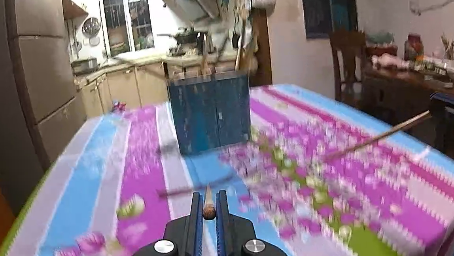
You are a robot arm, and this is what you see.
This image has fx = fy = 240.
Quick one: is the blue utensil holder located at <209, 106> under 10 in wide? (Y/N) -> Y
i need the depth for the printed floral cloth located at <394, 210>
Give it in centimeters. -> approx. 23.8 cm
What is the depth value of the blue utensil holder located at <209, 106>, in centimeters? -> approx. 42.8 cm
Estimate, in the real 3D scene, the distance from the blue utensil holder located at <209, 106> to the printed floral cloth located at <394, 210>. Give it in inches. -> approx. 13.4 in
